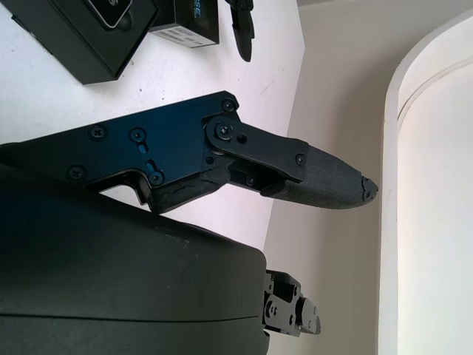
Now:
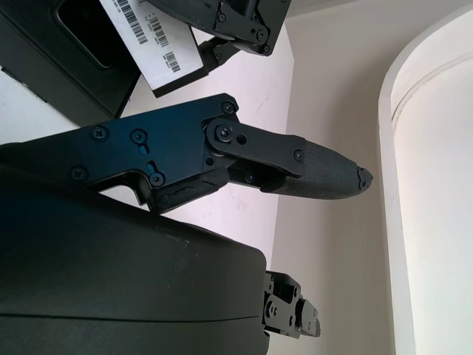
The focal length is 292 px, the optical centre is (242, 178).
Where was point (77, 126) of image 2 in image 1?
[81, 83]
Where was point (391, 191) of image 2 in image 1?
[389, 184]
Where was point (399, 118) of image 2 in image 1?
[406, 114]
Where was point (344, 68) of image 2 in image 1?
[356, 60]
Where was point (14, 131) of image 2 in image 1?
[20, 79]
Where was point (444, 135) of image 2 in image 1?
[449, 134]
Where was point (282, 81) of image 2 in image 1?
[292, 69]
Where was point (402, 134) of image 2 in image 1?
[407, 130]
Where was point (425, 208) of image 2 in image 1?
[422, 205]
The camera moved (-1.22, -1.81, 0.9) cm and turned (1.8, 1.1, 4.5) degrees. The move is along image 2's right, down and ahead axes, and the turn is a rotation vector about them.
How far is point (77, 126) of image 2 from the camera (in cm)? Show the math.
Same point in image 1: (81, 83)
Lens distortion: small
Without the rotation = (81, 83) rotated by (-1.8, -1.1, -4.5) degrees = (68, 105)
Parallax in y = 105 − 126 = -21 px
Pixels from centre = 105 − 178 = -73 px
Depth = (focal length × move down − pixels from centre × move ahead) ÷ parallax = (292 × (-1.81) − (-73) × 0.9) ÷ (-21) = (-528.52 − (-65.7)) ÷ (-21) = -462.82 ÷ (-21) = 22.0 cm
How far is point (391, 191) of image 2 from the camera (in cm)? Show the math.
Same point in image 1: (389, 184)
Lens distortion: small
Without the rotation = (389, 184) rotated by (-1.8, -1.1, -4.5) degrees = (382, 182)
Parallax in x = 382 − 391 = -9 px, too small to triangulate
Depth by eye ≈ 55.7 cm
